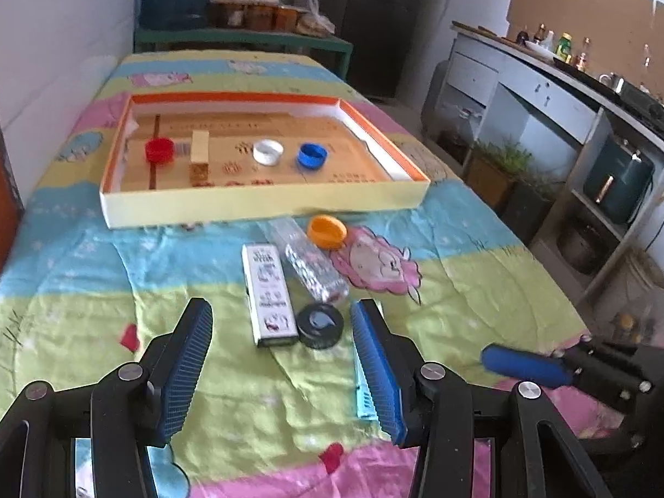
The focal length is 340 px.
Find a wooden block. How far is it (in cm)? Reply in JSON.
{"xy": [199, 156], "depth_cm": 30.7}
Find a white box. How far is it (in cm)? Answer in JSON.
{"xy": [269, 282], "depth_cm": 21.8}
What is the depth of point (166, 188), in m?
0.293
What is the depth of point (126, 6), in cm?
71.5
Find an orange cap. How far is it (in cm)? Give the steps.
Position in the image: (326, 231)
Endpoints: (307, 226), (345, 239)
Span in pixels = sqrt((345 - 307)^2 + (239 - 226)^2) = 40 px
Physical span ≈ 3.2 cm
Distance from the camera = focal length * physical span / span in pixels = 340 * 3.2 / 40 = 27.2 cm
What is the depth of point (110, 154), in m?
0.266
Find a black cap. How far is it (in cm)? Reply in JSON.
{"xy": [320, 325], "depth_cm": 19.5}
